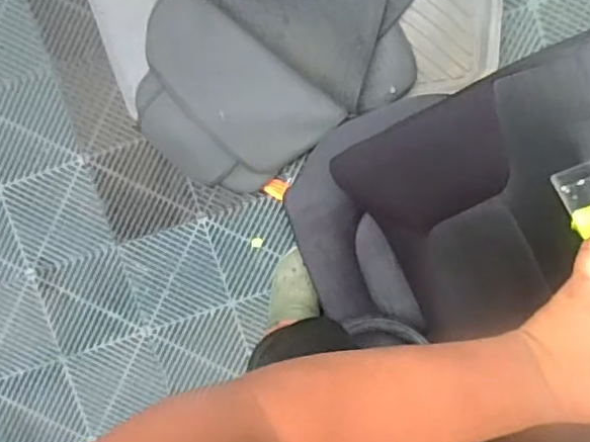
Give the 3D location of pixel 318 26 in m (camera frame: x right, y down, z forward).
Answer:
(0.046, -0.372, 1.183)

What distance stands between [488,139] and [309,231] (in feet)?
1.677

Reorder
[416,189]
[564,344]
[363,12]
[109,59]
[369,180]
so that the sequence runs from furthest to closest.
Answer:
1. [109,59]
2. [363,12]
3. [369,180]
4. [416,189]
5. [564,344]

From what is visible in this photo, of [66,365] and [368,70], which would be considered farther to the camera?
[66,365]

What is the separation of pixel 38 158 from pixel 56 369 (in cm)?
46.0

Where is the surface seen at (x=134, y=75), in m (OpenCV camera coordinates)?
(-0.333, -0.302, 1.294)

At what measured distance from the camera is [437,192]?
87.1 cm

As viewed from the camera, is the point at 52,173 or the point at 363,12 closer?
the point at 363,12

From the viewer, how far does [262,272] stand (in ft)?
4.382

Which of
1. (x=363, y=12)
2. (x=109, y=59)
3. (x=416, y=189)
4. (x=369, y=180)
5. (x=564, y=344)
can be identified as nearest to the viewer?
(x=564, y=344)

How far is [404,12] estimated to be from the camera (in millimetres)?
1217

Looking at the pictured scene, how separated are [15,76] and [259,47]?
54.2 centimetres

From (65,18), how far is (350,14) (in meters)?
0.604

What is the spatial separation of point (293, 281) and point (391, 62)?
0.486m

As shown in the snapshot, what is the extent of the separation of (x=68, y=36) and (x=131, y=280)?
53.3 cm

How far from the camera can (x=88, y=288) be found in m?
1.338

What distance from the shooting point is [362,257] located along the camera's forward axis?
4.057ft

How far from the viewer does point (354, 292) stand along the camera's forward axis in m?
1.231

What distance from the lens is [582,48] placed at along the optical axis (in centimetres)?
53.8

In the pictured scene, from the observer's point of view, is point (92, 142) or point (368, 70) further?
point (92, 142)

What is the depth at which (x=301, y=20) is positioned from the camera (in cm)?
118.2

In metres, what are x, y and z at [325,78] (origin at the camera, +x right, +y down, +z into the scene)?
(0.061, -0.278, 1.201)

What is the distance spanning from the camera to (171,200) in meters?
1.325
